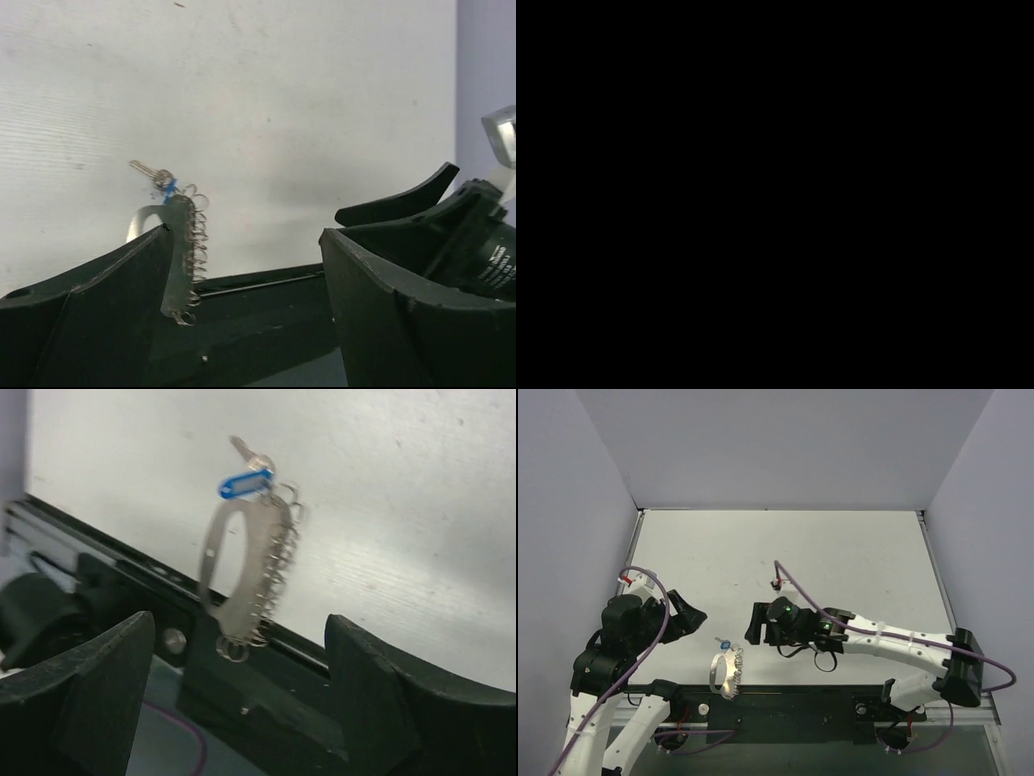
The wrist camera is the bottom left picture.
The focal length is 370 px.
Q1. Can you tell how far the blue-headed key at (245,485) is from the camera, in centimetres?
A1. 32.6 cm

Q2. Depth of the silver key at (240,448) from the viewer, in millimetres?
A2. 333 mm

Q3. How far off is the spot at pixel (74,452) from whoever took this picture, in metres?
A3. 0.454 m

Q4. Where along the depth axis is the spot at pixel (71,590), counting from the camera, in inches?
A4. 19.9 in

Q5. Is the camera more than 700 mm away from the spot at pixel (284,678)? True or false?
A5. False

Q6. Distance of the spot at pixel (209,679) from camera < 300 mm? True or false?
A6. False

